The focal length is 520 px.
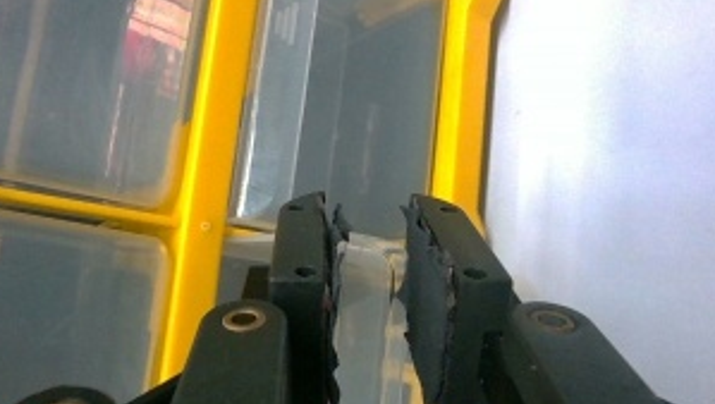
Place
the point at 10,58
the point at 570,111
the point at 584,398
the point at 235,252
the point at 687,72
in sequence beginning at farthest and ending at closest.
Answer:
the point at 570,111 > the point at 687,72 > the point at 235,252 > the point at 10,58 > the point at 584,398

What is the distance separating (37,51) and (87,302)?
2.40 inches

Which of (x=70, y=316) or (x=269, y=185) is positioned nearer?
(x=70, y=316)

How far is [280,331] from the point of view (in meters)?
0.07

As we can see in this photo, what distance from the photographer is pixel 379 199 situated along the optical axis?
181mm

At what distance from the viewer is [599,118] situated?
0.18 metres

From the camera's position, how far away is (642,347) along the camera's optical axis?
0.511ft

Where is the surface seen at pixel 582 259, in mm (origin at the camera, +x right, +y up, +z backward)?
(73, -19, -175)

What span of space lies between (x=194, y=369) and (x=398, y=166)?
13.5cm

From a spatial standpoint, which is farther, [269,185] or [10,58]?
[269,185]

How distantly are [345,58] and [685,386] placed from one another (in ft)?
0.46

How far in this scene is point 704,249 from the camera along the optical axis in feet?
0.49

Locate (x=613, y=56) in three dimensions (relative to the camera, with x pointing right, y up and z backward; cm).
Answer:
(8.4, 4.8, -18.1)

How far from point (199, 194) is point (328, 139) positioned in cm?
5.0

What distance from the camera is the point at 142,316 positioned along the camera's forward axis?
0.13 m

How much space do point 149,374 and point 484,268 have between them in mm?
92

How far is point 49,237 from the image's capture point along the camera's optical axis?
0.381 ft

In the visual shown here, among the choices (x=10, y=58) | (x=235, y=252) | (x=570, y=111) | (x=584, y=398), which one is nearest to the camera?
(x=584, y=398)

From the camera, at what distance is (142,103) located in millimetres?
133

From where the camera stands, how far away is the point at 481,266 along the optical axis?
3.16 inches

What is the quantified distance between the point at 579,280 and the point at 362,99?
94mm

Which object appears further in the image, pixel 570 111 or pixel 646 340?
pixel 570 111

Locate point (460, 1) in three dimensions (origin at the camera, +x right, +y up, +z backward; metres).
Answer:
(0.039, 0.077, -0.206)
